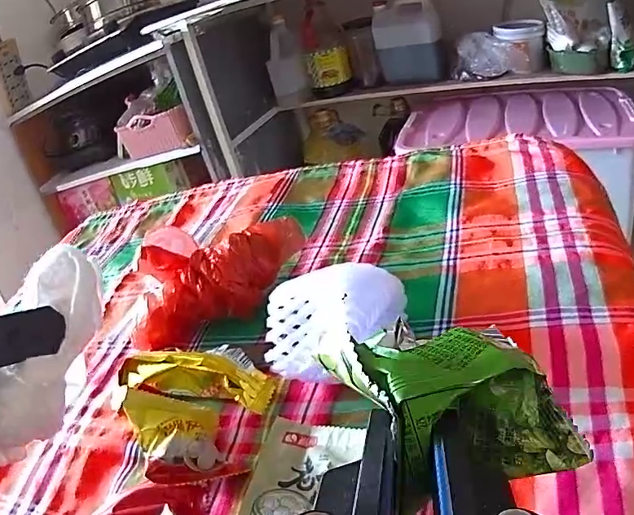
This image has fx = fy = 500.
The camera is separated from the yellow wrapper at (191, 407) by 24.1 cm.
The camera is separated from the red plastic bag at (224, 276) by 30.4 cm.
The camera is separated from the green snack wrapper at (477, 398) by 11.4 cm.
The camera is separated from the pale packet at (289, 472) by 20.9 cm.
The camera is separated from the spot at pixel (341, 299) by 22.7 cm.
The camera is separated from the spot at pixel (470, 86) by 111.3 cm.
